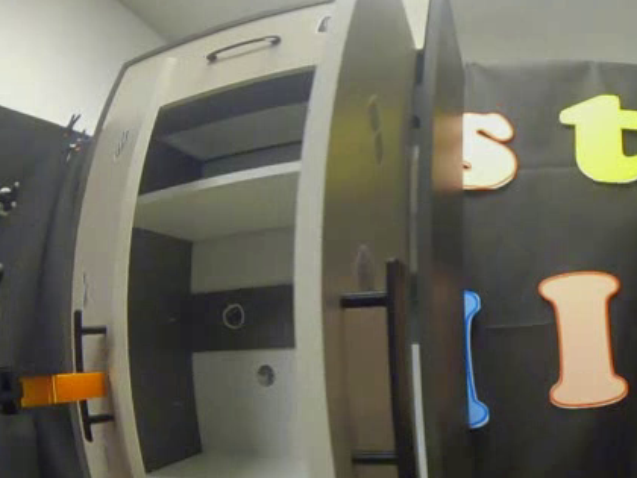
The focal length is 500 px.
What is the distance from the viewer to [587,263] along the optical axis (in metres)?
0.886

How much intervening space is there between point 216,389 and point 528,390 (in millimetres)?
612

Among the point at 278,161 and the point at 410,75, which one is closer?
the point at 410,75

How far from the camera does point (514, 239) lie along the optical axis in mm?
955

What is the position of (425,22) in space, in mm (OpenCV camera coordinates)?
(94, -308, 547)

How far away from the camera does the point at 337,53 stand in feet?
0.912

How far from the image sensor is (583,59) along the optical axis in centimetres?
103.1

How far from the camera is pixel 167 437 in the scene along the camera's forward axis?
29.65 inches

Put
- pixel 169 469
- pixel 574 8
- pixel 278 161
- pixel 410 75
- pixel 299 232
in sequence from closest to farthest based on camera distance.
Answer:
pixel 299 232 < pixel 410 75 < pixel 169 469 < pixel 278 161 < pixel 574 8

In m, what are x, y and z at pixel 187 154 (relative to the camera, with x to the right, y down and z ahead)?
(-0.256, -0.188, 0.891)

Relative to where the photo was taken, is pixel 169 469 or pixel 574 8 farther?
pixel 574 8

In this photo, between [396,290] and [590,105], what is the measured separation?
999 mm

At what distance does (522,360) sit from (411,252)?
0.587 m

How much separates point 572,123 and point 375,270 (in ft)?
2.911

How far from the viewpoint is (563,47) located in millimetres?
1069

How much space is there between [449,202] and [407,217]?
0.171 meters

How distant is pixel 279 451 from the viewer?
2.510ft

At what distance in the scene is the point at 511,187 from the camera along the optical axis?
0.992 m

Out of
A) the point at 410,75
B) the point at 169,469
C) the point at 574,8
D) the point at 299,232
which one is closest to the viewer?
the point at 299,232

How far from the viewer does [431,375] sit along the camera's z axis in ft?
1.397

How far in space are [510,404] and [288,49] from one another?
83.0 centimetres

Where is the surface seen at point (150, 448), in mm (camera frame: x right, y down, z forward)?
(-302, 340, 708)
